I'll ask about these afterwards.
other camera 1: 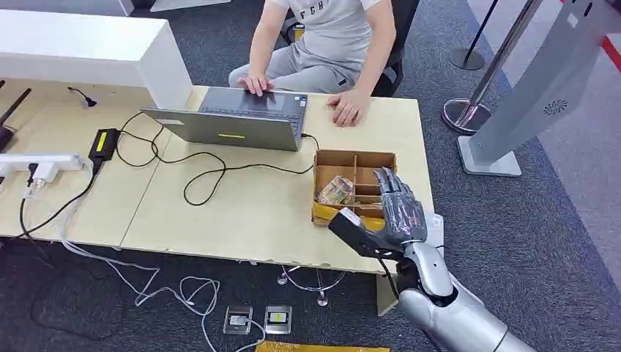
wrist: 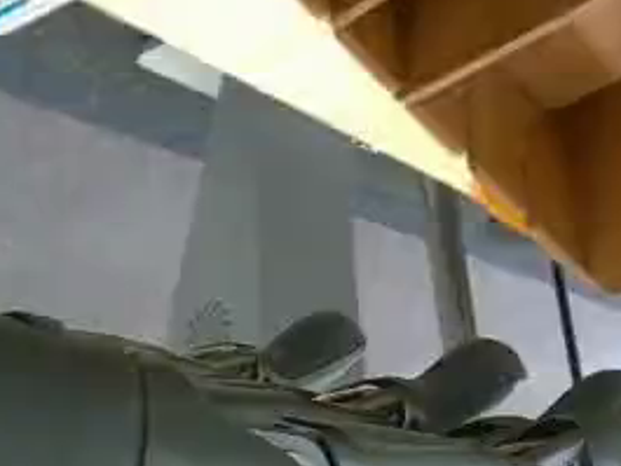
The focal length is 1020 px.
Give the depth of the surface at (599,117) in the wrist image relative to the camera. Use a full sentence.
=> From the lens, the surface at (599,117) in the wrist image is about 28.5 centimeters away.
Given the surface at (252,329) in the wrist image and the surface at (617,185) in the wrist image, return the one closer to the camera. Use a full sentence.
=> Between the surface at (252,329) in the wrist image and the surface at (617,185) in the wrist image, the lens is nearest to the surface at (617,185) in the wrist image.
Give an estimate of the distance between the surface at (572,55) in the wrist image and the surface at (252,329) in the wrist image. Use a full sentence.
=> A string stretched from the surface at (572,55) in the wrist image to the surface at (252,329) in the wrist image would measure 101.4 centimeters.
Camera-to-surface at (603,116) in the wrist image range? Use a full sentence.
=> The picture puts the surface at (603,116) in the wrist image at a depth of 28.4 centimeters.
